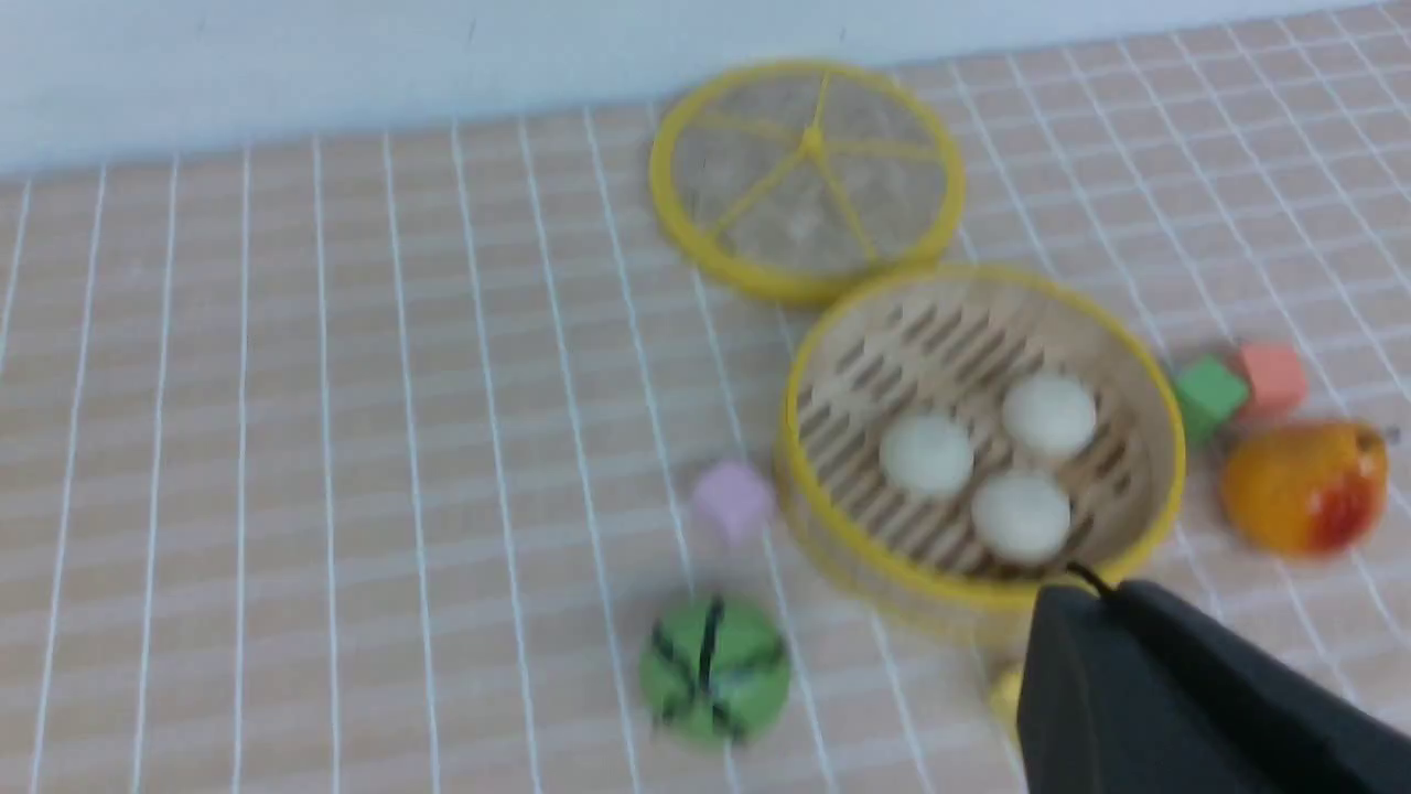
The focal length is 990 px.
The direction the buns at (x=926, y=452) must move sideways to be horizontally centred in the image is left.
The translation of the buns at (x=926, y=452) that puts it where the basket at (x=789, y=441) is, in camera coordinates, is 74 millimeters left, 6 millimeters up and 9 millimeters back.
